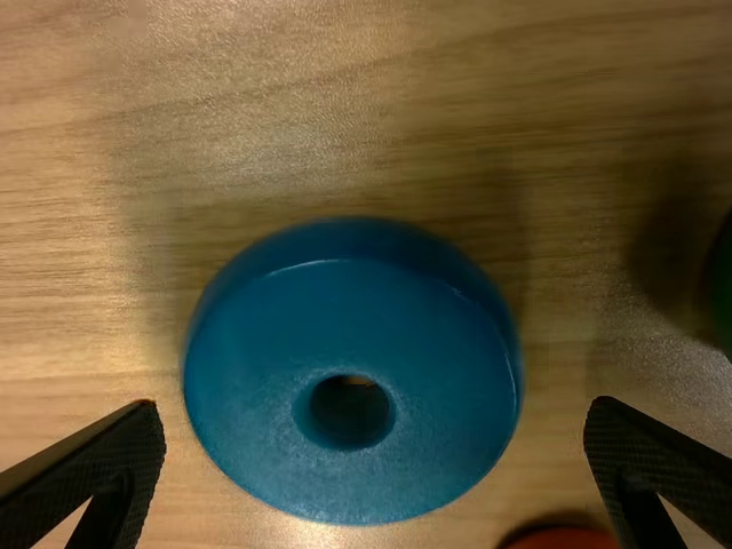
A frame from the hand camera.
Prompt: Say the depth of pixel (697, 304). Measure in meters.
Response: 0.091 meters.

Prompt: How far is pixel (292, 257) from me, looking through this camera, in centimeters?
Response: 7.2 centimeters.

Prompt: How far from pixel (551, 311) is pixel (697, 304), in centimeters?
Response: 2.9 centimeters.

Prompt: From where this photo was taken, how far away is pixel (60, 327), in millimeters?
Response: 97 millimeters.

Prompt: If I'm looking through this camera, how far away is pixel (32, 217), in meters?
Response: 0.087 meters.

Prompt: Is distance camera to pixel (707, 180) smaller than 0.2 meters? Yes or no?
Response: Yes.

